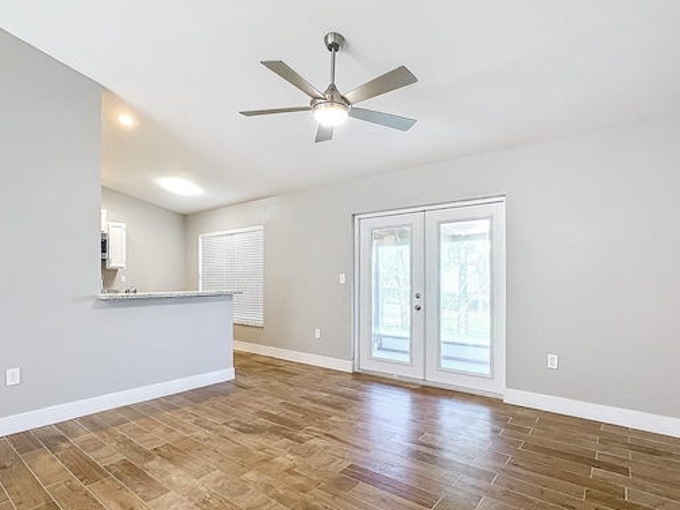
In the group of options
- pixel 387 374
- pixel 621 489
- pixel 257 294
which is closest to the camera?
pixel 621 489

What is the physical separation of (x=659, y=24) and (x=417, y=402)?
3198mm

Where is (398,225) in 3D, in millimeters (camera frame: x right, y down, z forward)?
(675, -330, 4682)

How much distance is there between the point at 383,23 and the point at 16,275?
10.5 feet

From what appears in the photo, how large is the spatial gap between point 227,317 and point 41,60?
2884 millimetres

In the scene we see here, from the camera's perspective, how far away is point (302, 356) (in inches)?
214

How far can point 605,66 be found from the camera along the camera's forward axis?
2693 mm

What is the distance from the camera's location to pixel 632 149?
3315 mm

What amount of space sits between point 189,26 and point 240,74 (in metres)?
0.50

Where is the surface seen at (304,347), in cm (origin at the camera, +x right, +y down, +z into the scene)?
(-52, 131, 543)

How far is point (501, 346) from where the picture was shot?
154 inches

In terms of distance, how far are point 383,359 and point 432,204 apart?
1920mm

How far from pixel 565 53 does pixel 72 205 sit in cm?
383

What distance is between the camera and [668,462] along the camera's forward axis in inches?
102

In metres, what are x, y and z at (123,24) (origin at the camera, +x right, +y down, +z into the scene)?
(-1.56, -1.64, 2.81)

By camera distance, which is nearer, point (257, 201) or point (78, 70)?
point (78, 70)

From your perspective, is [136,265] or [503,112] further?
[136,265]

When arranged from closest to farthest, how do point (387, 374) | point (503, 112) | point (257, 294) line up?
point (503, 112) < point (387, 374) < point (257, 294)

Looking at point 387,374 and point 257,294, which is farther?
point 257,294

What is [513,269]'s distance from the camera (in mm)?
3835

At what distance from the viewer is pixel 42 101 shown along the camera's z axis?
3.12 meters

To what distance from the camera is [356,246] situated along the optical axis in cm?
502

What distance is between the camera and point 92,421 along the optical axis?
306 centimetres
